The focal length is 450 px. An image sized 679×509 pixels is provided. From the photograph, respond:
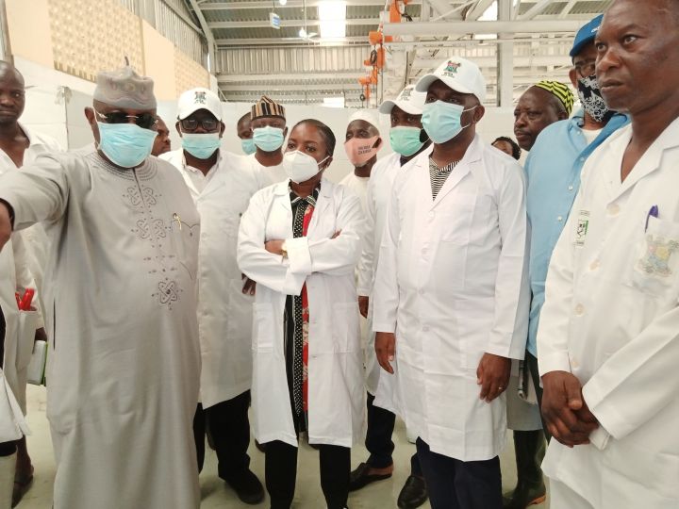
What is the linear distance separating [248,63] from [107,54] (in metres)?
4.79

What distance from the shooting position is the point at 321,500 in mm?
2076

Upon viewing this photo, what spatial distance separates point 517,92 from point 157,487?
1136cm

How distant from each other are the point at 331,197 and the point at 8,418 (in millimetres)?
1266

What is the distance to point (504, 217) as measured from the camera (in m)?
1.49

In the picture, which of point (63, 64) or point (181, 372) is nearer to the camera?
point (181, 372)

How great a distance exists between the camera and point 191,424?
1.63 m

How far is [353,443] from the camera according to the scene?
1.75 meters

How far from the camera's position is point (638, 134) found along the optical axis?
1027mm

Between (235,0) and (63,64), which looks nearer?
(63,64)

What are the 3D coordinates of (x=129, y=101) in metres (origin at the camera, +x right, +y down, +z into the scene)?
(-0.67, -0.49, 1.45)

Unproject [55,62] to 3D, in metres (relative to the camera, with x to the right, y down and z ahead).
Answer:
(-2.84, -1.92, 4.50)

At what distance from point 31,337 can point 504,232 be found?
181cm

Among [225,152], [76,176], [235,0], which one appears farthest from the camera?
[235,0]

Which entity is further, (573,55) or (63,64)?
(63,64)

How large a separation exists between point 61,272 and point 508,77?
567cm

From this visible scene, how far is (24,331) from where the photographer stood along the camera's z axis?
1.72m

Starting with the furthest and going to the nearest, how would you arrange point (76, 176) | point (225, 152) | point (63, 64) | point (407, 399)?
point (63, 64) → point (225, 152) → point (407, 399) → point (76, 176)

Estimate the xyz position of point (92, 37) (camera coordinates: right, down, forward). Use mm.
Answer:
(-2806, -2474, 5129)

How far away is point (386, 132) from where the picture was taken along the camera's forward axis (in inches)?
203

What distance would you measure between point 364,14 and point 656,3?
8.44 metres

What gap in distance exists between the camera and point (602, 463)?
0.98 m

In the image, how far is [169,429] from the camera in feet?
5.07
